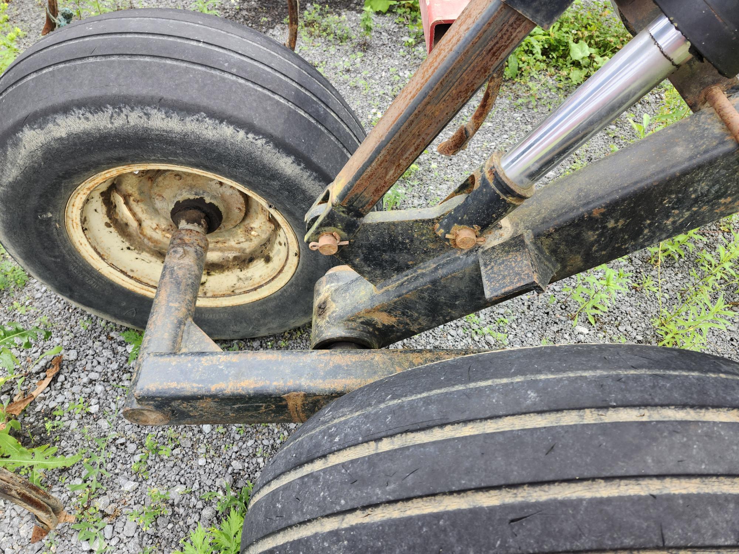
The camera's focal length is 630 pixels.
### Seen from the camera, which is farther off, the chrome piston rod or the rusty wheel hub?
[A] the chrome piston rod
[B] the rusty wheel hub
[B] the rusty wheel hub

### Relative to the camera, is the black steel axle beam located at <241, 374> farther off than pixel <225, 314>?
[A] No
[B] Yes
[A] No

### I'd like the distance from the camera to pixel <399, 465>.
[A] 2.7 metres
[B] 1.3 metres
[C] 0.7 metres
[C] 0.7 metres

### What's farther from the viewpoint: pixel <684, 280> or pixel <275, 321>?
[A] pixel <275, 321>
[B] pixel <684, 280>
[B] pixel <684, 280>

